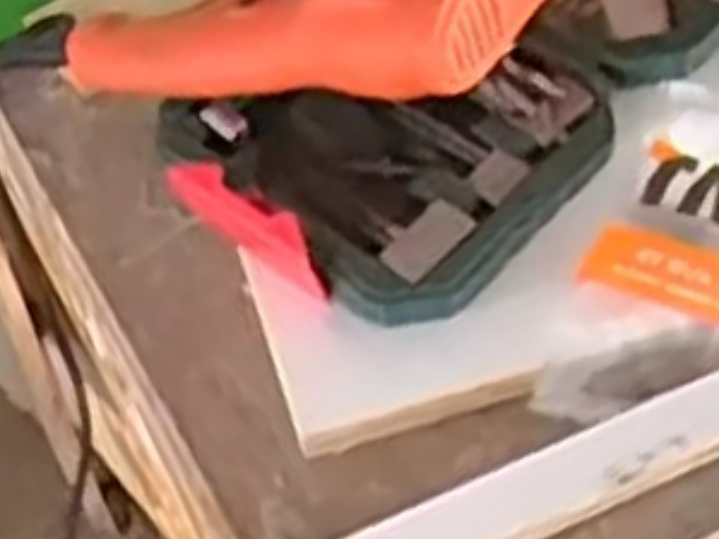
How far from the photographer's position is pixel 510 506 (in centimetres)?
64.0

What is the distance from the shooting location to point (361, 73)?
0.702 metres

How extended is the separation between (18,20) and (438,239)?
26.2cm

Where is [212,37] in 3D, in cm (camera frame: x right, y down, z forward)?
(-6.4, -10.2, 73.6)

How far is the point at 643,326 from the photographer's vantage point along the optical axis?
0.680 meters

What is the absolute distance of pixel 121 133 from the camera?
31.30 inches

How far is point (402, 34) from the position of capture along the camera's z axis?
0.687 meters

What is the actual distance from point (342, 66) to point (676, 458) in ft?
0.688

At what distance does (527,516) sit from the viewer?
64.2cm

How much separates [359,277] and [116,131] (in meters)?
0.173

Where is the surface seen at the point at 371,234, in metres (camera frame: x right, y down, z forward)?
(0.005, -0.014, 0.694)

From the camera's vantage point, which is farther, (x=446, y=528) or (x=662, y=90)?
(x=662, y=90)

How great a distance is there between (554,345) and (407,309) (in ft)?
0.198

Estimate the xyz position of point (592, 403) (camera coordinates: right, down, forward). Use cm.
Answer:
(9.3, 5.3, 67.8)

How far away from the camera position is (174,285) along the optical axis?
2.400 ft

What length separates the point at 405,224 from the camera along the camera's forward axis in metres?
0.695

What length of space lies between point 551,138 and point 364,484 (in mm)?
170

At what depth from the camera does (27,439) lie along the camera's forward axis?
1.645 meters

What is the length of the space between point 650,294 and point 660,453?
65 millimetres
